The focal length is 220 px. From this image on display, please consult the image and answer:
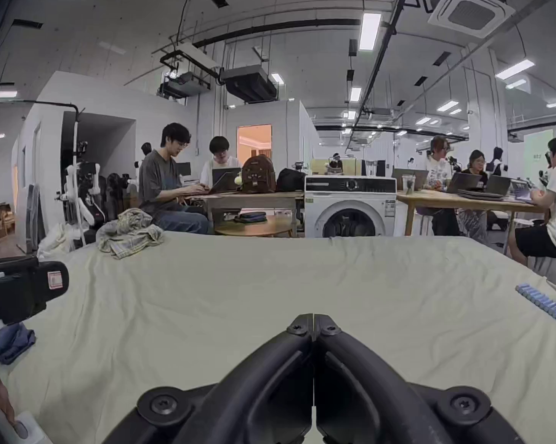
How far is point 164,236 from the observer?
100.8cm

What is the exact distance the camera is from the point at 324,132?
753.2 cm

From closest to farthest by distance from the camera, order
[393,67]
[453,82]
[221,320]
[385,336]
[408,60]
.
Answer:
1. [385,336]
2. [221,320]
3. [453,82]
4. [408,60]
5. [393,67]

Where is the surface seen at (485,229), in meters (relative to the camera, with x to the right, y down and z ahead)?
(2.116, 0.079, 1.524)

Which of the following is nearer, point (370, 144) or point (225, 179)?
point (225, 179)

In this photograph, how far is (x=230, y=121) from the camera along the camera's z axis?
620.6cm

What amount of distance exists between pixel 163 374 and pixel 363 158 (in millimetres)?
8090

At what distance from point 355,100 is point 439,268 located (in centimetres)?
711.7

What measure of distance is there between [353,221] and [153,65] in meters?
6.747

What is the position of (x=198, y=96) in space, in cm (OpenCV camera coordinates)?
(-249.6, -367.9, 554.9)

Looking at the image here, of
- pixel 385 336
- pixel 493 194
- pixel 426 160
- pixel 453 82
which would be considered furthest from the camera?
pixel 453 82

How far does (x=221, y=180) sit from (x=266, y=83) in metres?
4.836

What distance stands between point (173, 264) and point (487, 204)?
5.878ft

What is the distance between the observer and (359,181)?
1236mm

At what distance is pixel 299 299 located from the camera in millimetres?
479

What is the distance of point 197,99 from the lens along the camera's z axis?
5.569 meters

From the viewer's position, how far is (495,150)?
7.684 feet

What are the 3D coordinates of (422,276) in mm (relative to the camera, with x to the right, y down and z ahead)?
(409, 160, 514)

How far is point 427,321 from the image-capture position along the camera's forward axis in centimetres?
33.5

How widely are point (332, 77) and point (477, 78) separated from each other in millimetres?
4791

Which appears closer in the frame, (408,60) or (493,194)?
(493,194)

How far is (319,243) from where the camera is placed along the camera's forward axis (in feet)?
2.956

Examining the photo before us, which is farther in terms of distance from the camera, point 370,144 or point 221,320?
point 370,144
